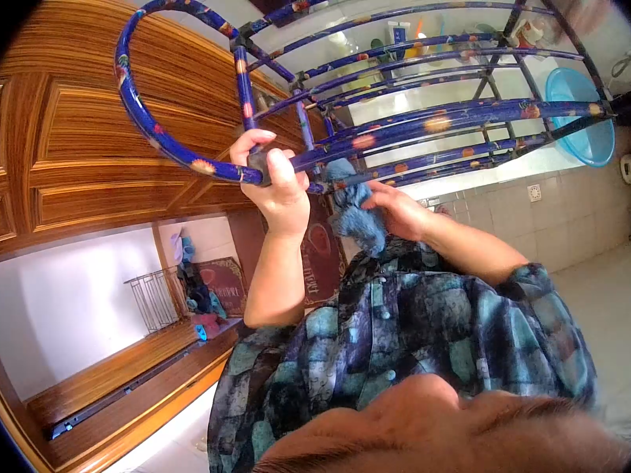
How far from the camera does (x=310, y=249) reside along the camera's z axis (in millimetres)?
1608

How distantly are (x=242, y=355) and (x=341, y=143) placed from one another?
0.272m

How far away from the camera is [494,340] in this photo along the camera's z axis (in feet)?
0.547

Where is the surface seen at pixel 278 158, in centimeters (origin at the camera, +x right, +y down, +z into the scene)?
(-3.1, -6.5, 19.3)

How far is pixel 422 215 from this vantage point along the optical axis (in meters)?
0.324

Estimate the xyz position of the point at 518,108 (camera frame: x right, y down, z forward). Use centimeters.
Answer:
(16.0, -10.5, 12.2)

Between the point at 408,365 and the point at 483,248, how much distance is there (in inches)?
8.53

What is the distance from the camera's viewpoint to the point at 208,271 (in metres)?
1.972

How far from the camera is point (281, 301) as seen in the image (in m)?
0.325

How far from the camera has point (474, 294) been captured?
209mm

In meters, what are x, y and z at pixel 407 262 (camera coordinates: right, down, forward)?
(0.167, 0.048, 0.421)

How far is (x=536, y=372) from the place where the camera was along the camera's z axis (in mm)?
115

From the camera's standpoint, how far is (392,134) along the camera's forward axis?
16.9 cm

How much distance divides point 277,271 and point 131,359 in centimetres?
213.7

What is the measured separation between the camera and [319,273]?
1.618 m
